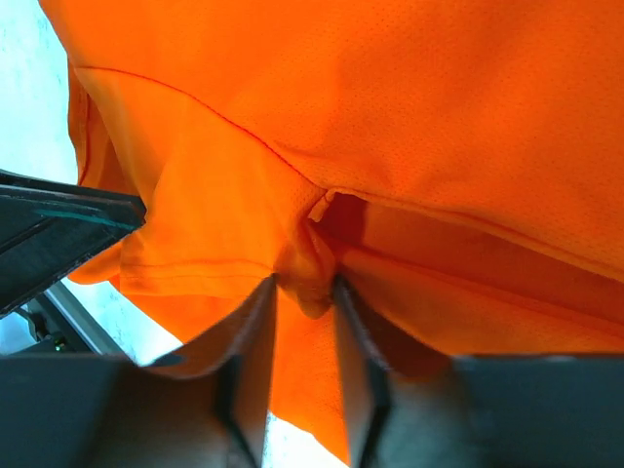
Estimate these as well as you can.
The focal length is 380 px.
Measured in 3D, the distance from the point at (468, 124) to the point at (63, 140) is 29.6 centimetres.
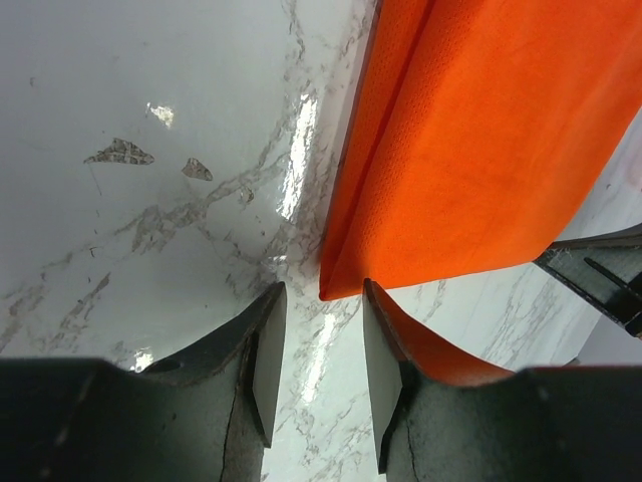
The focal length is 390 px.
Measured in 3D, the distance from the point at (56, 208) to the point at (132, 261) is 2.4 centimetres.
